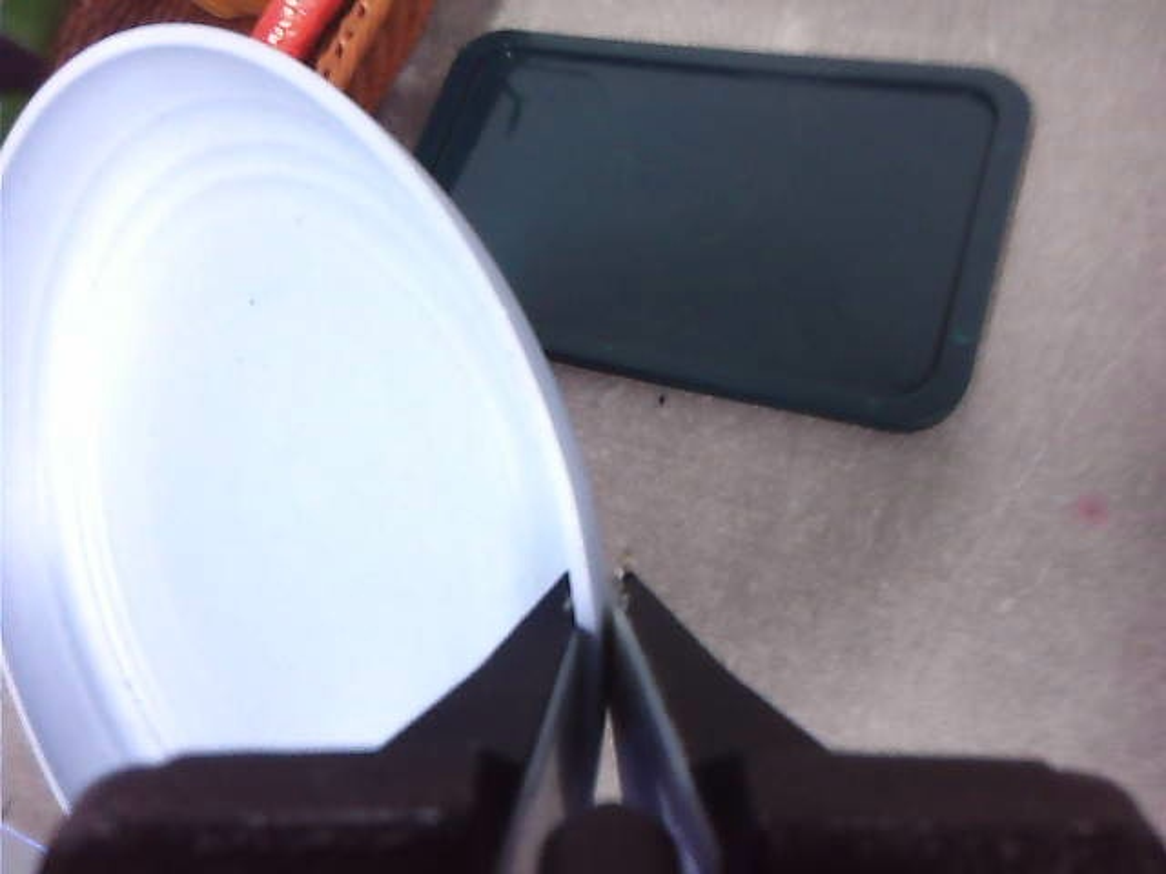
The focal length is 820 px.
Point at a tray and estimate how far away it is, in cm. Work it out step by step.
Position in the image: (729, 208)
Edge pixels: (418, 145), (999, 263)
Apparent size = √((999 - 418)² + (263 - 145)²) = 593 px
Real size ≈ 27.6 cm
Distance = focal length × real size / apparent size = 820 × 27.6 / 593 = 38.2 cm
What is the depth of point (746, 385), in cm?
33.1
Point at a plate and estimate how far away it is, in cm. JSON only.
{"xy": [276, 419], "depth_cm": 17.7}
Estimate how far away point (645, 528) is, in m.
0.327
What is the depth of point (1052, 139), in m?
0.338
